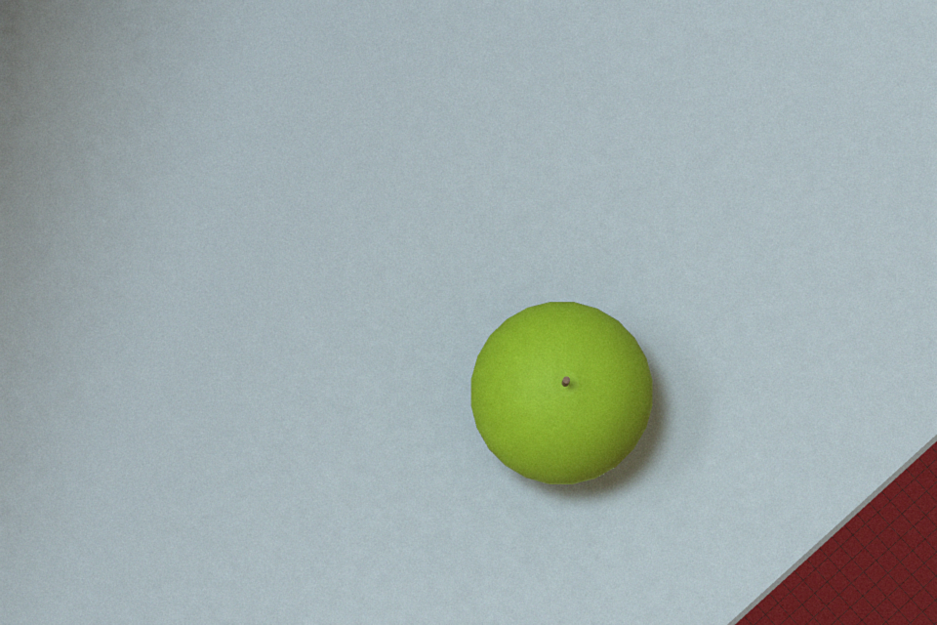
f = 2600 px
Of pixel (875, 500) and pixel (578, 433), the one sitting further away is pixel (875, 500).
Pixel (155, 125) has a depth from the camera of 39 inches.
Pixel (420, 591) has a depth from the camera of 38 inches.
The scene depth at pixel (804, 424) is 38 inches.
